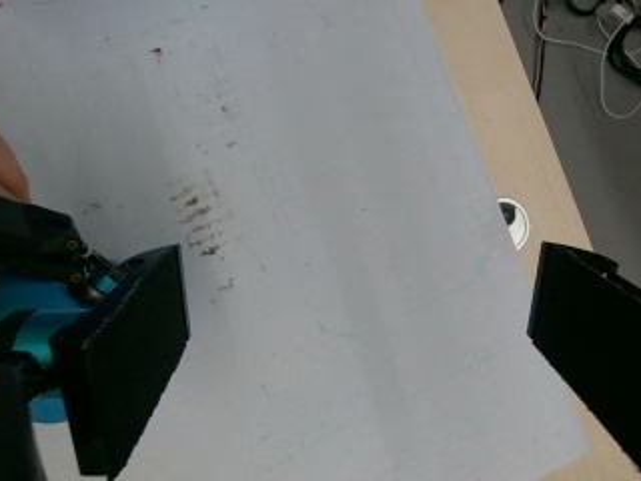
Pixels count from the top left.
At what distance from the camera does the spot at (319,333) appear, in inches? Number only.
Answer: 15.3
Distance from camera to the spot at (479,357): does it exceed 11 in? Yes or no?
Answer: yes
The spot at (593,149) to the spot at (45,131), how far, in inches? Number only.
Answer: 51.7
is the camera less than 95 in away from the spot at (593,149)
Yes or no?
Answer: yes
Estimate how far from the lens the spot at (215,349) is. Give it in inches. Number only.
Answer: 14.8
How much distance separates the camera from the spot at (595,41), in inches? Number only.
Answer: 47.9
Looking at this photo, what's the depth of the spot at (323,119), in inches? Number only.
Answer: 15.6
